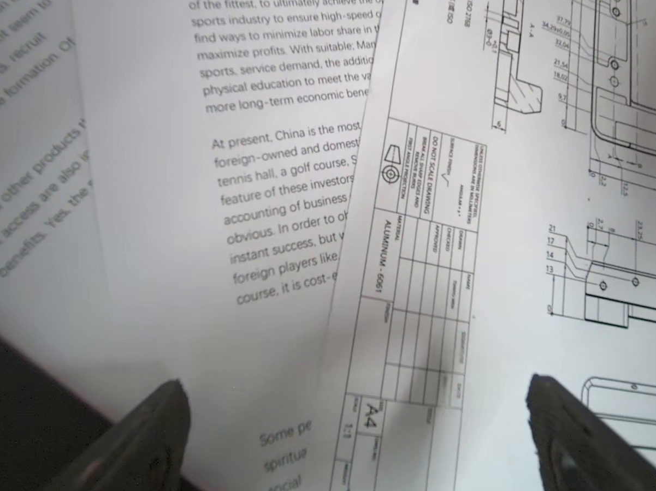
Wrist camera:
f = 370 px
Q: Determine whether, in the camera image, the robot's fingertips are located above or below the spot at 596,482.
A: Above.
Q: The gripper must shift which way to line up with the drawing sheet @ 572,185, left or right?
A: Right.
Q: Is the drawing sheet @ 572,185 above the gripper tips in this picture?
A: Yes.
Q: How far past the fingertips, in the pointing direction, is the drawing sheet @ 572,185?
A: Approx. 2.7 inches.
